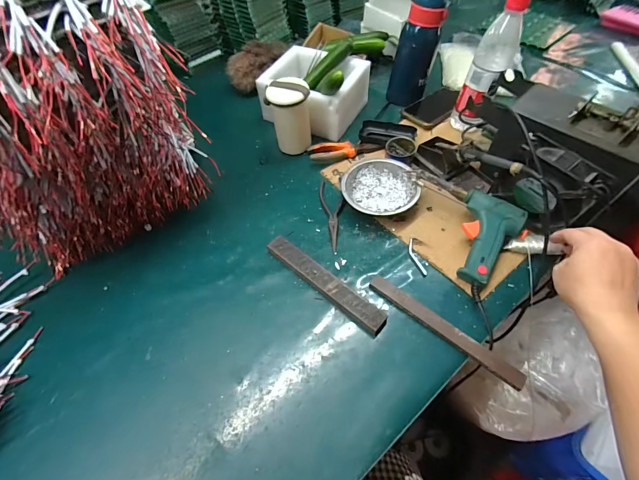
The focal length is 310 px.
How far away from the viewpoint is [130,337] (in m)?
0.425

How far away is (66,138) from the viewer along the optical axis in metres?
0.409

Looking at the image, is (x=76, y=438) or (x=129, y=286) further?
(x=129, y=286)

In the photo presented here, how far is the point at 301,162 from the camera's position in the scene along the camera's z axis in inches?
24.71

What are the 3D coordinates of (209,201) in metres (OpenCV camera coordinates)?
(-0.201, -0.071, 0.572)

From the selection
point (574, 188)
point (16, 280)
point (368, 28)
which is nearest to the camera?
point (574, 188)

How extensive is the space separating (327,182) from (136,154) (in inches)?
12.47

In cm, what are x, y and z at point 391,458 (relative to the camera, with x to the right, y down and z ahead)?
(10.1, 30.7, 43.8)

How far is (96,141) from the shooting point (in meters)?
0.441

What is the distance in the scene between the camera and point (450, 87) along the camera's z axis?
2.362 feet

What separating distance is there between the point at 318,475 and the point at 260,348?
6.09 inches

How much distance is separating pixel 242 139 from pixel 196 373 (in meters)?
0.471

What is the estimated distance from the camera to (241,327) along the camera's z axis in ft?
1.408

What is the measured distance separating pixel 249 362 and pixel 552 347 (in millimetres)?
568

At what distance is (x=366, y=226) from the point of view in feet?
1.720

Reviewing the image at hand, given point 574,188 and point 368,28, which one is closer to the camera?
point 574,188

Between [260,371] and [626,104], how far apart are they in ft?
3.243

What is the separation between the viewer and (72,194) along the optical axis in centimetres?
45.6

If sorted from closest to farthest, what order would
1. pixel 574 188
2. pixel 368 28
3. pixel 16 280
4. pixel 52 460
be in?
pixel 52 460
pixel 574 188
pixel 16 280
pixel 368 28

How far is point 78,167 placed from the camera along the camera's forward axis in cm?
44.0

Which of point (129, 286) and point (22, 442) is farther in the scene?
point (129, 286)

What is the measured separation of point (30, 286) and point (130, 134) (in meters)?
0.274

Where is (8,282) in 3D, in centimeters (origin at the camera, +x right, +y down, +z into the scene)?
(-46.2, 6.4, 46.3)
